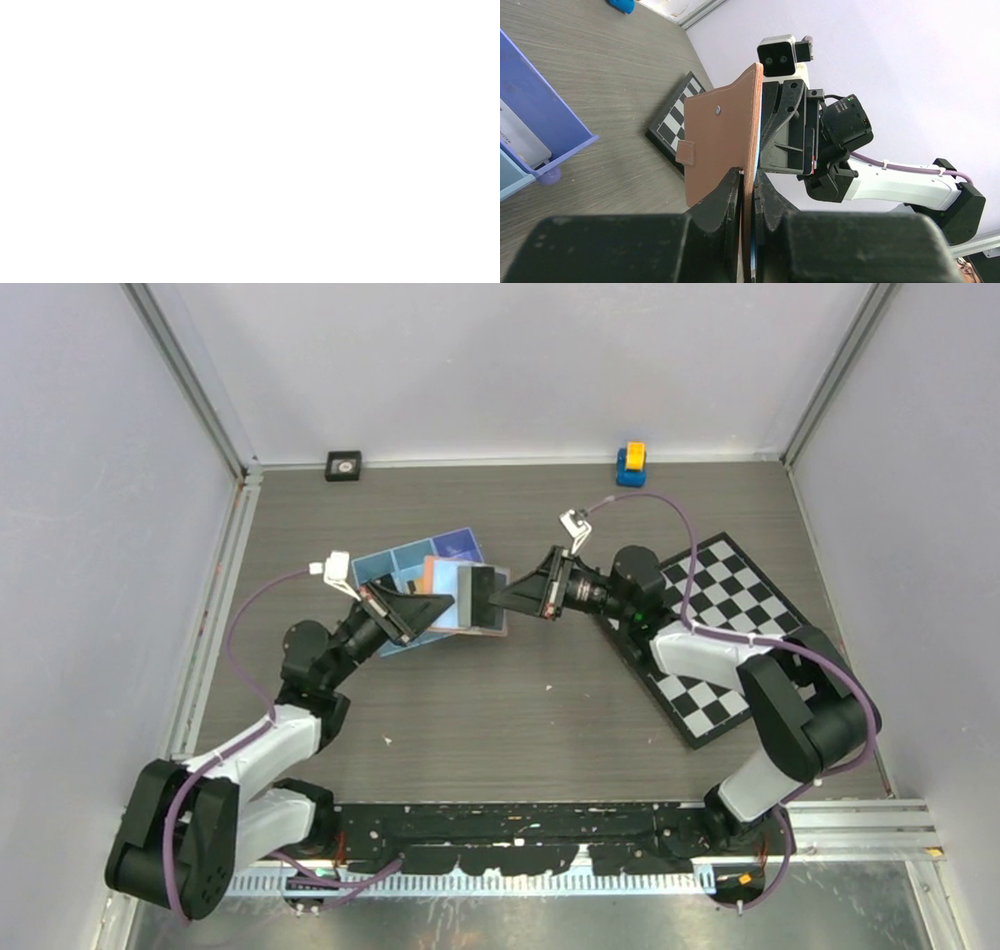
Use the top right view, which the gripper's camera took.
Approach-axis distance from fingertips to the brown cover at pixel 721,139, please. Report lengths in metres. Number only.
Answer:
0.029
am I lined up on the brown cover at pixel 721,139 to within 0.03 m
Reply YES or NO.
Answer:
YES
